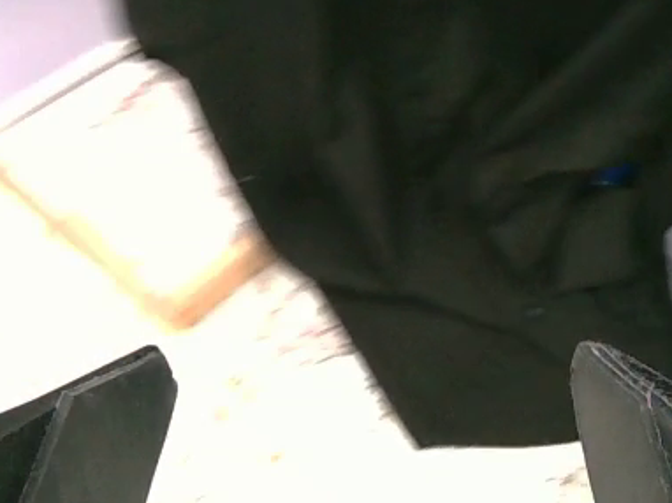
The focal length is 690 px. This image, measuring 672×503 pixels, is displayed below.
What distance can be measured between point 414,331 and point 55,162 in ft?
1.172

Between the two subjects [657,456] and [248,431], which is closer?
[657,456]

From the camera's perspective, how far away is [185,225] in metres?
0.605

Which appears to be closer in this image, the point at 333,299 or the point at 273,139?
the point at 273,139

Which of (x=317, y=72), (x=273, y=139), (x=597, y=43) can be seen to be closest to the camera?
(x=597, y=43)

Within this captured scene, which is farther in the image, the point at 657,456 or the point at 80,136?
the point at 80,136

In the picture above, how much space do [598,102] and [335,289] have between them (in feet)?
0.807

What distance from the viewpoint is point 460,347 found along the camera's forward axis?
528 millimetres

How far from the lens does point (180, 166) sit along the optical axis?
24.75 inches

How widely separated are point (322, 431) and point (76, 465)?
0.433 m

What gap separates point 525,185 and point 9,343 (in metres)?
0.426

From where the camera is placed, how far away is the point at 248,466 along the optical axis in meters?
0.522

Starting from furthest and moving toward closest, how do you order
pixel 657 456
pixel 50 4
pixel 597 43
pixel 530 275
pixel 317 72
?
pixel 50 4, pixel 530 275, pixel 317 72, pixel 597 43, pixel 657 456

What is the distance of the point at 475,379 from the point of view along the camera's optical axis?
52.1 centimetres

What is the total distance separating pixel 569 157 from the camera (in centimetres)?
43.8

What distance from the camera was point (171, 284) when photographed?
586 mm

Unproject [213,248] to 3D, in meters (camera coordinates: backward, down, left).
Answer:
(-0.594, -0.002, 0.102)

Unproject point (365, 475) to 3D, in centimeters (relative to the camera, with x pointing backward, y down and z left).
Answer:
(-51.1, 16.8, -2.2)

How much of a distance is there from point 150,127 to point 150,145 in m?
0.018

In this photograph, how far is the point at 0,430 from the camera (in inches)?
3.84

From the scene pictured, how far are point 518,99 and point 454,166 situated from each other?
8.2 centimetres

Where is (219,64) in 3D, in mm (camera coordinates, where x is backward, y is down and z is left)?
(-435, -114, 71)

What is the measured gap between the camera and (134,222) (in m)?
0.611
